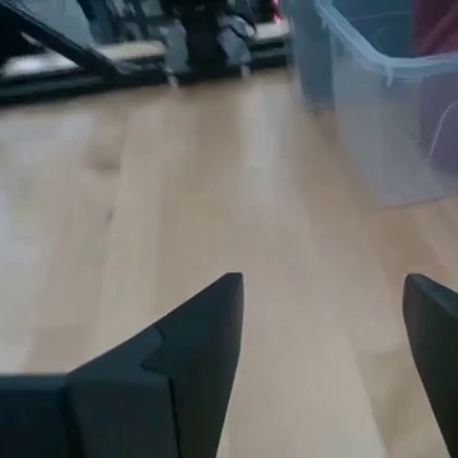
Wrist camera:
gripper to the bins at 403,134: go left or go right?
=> Right
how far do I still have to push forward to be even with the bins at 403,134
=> ~0.24 metres
